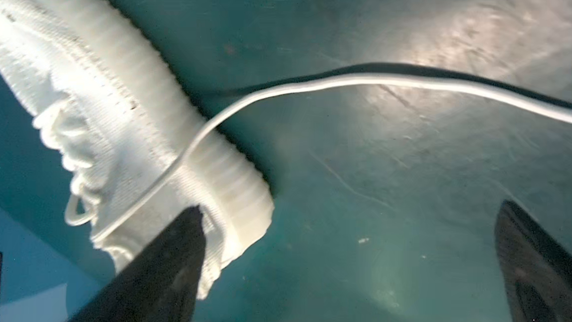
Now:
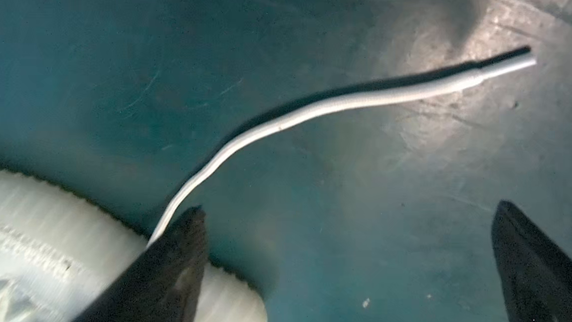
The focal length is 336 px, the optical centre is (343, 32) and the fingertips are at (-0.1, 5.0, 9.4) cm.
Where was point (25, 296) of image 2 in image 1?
[82, 116]
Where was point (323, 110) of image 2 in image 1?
[467, 89]
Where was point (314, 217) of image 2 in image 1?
[357, 154]
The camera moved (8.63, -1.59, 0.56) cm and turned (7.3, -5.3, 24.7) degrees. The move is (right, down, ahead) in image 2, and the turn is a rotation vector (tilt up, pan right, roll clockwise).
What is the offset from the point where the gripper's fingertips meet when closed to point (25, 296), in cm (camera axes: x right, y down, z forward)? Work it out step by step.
In image 1: (82, 116)
Lens distortion: small
Without the rotation = (82, 116) rotated by (-7.3, 5.3, -24.7) degrees = (181, 252)
Parallax in x = 181 - 25 = 156 px
Pixels from centre = 181 - 343 = -162 px
Depth = (focal length * move right - pixels from centre * move ahead) / parallax = (336 * 8.63 - (-162) * 0.56) / 156 = (2899.68 - (-90.72)) / 156 = 2990.4 / 156 = 19.2 cm
Right of the camera ~ -18.1 cm
Down from the camera ~ 14.2 cm
Offset = (right, down, depth) - fingertips = (-18.1, 14.2, 19.2) - (-0.1, 5.0, 9.4) = (-18.0, 9.2, 9.8) cm
Between the fingers? no
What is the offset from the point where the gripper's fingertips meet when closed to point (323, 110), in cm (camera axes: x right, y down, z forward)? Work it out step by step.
In image 1: (467, 89)
Lens distortion: small
Without the rotation = (467, 89) rotated by (-7.3, 5.3, -24.7) degrees = (529, 68)
Parallax in x = 529 - 323 = 206 px
Pixels from centre = 529 - 343 = 186 px
Depth = (focal length * move right - pixels from centre * move ahead) / parallax = (336 * 8.63 - 186 * 0.56) / 206 = (2899.68 - 104.16) / 206 = 2795.52 / 206 = 13.6 cm
Right of the camera ~ -0.8 cm
Down from the camera ~ 3.0 cm
Offset = (right, down, depth) - fingertips = (-0.8, 3.0, 13.6) - (-0.1, 5.0, 9.4) = (-0.7, -2.0, 4.2) cm
Between the fingers? no
